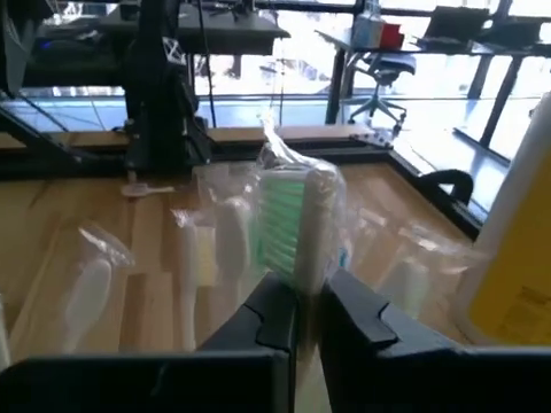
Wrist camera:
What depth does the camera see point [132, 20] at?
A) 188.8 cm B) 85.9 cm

B)

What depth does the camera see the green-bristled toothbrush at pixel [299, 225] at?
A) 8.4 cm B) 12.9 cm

A)

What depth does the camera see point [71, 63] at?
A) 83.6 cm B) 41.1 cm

A)

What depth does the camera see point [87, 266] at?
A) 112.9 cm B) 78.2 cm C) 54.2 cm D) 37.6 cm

D)

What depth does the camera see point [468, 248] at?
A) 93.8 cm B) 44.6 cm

B)

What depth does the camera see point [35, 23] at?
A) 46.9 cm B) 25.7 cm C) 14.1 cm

B)

